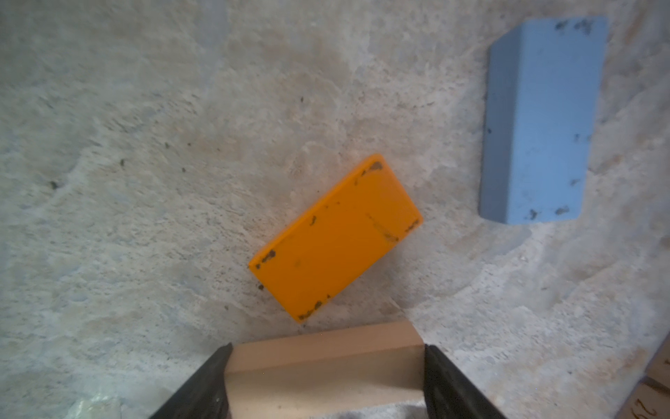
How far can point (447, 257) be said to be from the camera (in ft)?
0.330

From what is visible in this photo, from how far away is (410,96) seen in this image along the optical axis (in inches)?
3.43

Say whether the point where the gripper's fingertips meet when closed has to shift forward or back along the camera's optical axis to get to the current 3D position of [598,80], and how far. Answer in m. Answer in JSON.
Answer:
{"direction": "back", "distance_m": 0.018}

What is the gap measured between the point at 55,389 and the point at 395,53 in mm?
189

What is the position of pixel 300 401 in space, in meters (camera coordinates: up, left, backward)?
(-0.061, 0.008, -0.085)

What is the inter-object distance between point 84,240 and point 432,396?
0.139 metres

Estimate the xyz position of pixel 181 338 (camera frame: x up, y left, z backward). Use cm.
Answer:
(-4.6, 6.0, -9.9)

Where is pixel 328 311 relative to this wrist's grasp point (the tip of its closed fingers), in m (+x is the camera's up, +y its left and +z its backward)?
(0.015, -0.003, -0.008)

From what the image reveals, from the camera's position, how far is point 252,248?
94mm

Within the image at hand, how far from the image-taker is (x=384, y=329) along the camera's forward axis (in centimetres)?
9.5

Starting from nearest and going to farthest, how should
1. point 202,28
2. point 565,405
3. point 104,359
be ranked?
point 202,28 → point 104,359 → point 565,405

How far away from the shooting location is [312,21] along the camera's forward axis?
0.080 m

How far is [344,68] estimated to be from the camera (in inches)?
3.29

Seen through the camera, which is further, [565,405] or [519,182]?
[565,405]

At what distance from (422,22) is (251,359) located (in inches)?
5.07

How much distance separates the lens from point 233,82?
8.2 centimetres

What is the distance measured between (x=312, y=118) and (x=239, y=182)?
0.115 feet

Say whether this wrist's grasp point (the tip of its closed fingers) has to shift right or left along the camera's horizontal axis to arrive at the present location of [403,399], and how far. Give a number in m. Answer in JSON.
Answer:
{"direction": "right", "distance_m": 0.031}

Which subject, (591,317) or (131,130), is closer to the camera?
(131,130)

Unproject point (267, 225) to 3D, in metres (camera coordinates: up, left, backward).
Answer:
(-0.001, 0.022, -0.093)

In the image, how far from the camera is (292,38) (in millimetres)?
81

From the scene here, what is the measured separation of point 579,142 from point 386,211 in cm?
7.0

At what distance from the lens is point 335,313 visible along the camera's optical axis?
102 millimetres

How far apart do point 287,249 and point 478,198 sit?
0.080 meters

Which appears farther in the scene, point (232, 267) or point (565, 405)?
point (565, 405)

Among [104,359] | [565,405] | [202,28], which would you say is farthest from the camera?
[565,405]

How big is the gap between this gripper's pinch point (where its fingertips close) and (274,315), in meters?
0.026
